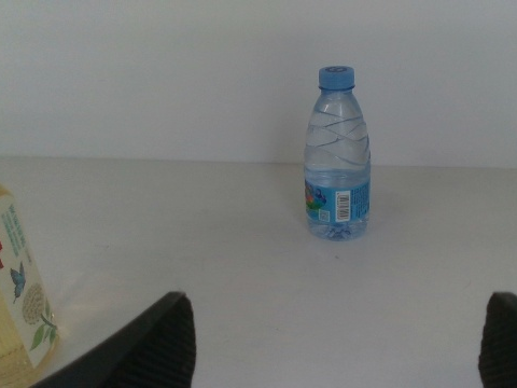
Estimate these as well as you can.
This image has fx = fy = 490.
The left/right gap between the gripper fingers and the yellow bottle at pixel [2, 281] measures 19.9cm to the left.
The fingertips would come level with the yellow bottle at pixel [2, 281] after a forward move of 16.2cm.
